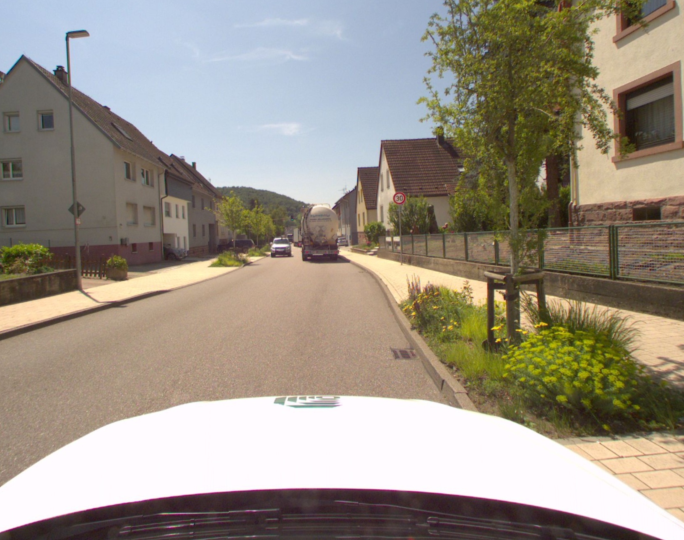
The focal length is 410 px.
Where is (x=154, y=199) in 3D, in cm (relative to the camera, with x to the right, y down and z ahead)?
(-1363, -502, 2786)

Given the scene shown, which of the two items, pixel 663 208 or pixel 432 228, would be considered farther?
pixel 432 228

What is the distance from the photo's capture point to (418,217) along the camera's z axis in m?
26.6

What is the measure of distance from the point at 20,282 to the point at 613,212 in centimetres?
1501

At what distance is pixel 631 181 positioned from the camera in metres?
10.1

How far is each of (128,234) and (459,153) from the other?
23469mm

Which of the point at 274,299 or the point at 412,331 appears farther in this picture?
the point at 274,299

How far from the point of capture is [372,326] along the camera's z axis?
286 inches

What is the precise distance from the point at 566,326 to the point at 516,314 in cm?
46

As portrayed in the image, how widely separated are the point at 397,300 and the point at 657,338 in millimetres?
4697

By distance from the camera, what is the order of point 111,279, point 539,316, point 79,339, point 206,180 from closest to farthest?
point 539,316 < point 79,339 < point 111,279 < point 206,180

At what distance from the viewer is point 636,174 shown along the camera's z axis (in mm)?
9910

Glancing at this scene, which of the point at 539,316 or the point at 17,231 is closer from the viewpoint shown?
the point at 539,316

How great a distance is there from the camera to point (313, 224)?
26.3m

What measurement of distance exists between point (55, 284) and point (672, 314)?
13916 millimetres

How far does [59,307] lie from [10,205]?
1830 centimetres

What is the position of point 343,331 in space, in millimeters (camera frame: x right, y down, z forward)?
(-21, 977, 6769)

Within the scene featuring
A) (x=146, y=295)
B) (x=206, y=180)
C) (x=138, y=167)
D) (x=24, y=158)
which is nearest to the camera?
(x=146, y=295)

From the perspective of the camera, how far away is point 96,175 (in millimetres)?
21527

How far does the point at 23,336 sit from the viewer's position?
6.38 metres

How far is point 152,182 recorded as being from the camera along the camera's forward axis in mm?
27716

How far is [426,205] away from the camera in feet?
86.4

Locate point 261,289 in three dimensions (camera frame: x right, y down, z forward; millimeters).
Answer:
(-2495, 586, 12198)
